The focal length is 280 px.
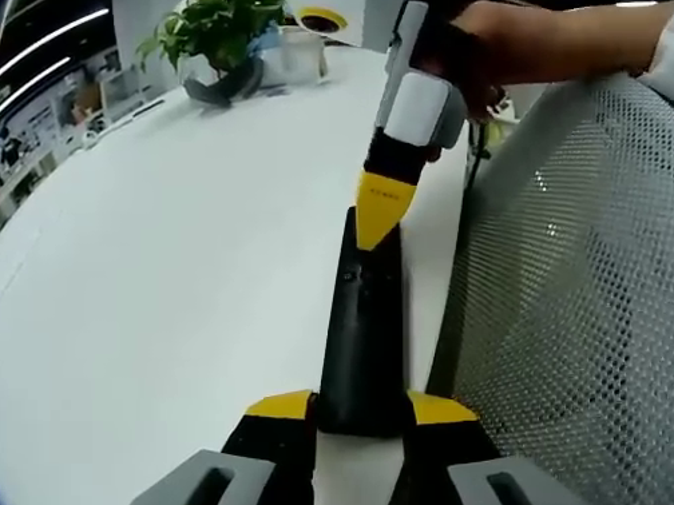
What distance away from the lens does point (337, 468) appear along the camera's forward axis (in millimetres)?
98

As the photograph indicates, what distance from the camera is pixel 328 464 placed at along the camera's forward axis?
0.327 ft

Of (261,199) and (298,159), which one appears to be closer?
(261,199)

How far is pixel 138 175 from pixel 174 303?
0.27 m

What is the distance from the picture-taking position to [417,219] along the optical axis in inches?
8.04

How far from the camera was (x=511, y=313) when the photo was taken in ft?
0.44

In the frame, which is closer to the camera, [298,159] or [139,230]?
[139,230]

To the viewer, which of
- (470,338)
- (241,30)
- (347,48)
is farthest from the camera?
(347,48)

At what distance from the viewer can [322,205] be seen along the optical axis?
0.735ft

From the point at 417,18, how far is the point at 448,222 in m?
0.15

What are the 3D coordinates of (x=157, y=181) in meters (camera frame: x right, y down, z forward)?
(-0.228, -0.088, 0.295)

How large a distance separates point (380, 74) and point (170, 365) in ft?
2.33

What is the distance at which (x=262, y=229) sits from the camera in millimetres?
210

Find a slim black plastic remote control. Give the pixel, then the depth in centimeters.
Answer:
(363,335), 12.5 centimeters

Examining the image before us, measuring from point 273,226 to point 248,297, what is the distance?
65 millimetres

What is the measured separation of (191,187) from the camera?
269 millimetres

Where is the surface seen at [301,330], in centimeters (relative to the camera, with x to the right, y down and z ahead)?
(-2.0, 4.3, 15.0)

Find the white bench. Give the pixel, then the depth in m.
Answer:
(161, 309), 0.164 m

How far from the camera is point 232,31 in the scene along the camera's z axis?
43.2 centimetres
